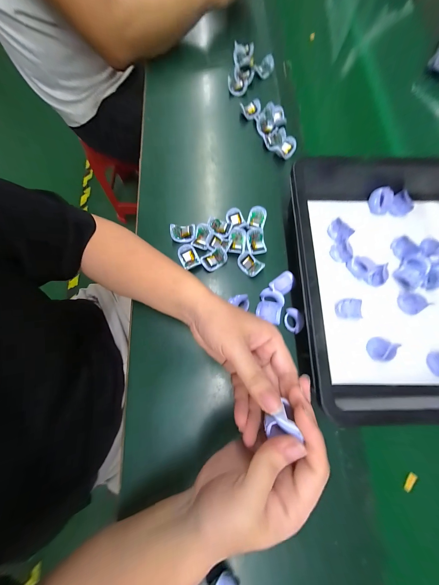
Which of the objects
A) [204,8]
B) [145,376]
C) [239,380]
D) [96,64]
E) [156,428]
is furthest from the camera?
[96,64]

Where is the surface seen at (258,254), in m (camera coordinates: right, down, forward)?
(0.066, -0.064, 0.339)

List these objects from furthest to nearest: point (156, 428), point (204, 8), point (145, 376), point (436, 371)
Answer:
point (204, 8) → point (145, 376) → point (156, 428) → point (436, 371)

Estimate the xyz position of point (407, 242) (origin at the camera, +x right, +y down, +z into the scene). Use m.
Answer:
(0.311, -0.083, 0.333)

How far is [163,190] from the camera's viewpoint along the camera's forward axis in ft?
2.699

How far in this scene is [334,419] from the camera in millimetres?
220

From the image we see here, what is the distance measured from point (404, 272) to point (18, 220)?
530 millimetres

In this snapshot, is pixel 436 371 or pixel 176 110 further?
pixel 176 110

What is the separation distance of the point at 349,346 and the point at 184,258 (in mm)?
304

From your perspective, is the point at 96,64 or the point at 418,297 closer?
the point at 418,297

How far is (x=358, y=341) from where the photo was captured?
324 mm

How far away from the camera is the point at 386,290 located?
1.088 ft

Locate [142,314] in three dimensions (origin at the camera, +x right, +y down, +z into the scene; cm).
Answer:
(-17.1, 4.9, 44.4)

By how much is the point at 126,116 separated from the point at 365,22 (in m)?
1.059

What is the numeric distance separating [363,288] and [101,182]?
3.738ft

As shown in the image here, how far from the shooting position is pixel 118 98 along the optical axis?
0.596 meters

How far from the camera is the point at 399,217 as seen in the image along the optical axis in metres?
0.356

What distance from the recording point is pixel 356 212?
36.2 cm

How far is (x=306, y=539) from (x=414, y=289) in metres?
0.482

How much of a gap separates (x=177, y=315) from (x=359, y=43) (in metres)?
1.458

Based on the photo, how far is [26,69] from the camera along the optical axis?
0.521m

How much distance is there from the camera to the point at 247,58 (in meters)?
0.463

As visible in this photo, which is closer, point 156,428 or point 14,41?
point 156,428
